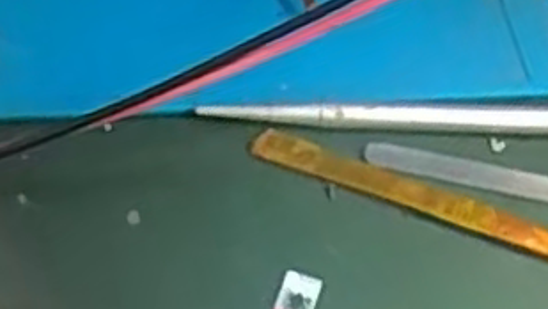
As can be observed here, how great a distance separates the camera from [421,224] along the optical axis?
32.2cm

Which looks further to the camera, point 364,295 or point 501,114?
point 501,114

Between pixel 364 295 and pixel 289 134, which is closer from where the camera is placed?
pixel 364 295

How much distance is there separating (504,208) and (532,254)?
0.053ft

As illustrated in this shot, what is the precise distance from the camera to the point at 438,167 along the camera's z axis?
1.103 ft

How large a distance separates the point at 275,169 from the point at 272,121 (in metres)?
0.017

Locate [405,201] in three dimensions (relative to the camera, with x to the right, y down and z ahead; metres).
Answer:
(0.039, 0.014, 0.325)

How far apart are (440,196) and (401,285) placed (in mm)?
33

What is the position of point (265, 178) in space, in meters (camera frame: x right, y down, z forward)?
(-0.003, 0.007, 0.330)

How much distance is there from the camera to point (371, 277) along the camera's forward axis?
0.311m

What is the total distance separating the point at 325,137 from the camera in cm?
34.0

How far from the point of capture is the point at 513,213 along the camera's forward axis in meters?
0.326

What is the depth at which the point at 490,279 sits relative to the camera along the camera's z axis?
0.312 metres

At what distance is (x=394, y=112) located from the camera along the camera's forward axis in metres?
0.342

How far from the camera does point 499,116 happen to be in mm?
345

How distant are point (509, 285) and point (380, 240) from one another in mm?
38

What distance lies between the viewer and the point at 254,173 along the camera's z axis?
1.082 ft

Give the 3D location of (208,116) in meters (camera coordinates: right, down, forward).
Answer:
(-0.021, -0.012, 0.340)

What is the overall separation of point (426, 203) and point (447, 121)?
0.033 m
